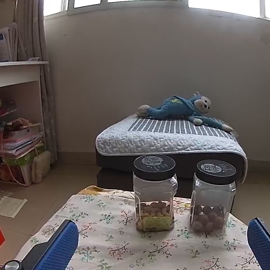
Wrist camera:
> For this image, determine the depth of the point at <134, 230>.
Its depth is about 0.47m.
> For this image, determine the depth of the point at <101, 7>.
Its depth is about 1.20m.
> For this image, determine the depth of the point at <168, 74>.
Its depth is about 1.25m.
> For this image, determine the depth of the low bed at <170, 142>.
Its depth is about 0.74m.
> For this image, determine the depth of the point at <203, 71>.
Its depth is about 1.20m.
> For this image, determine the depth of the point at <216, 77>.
Its depth is about 1.20m.
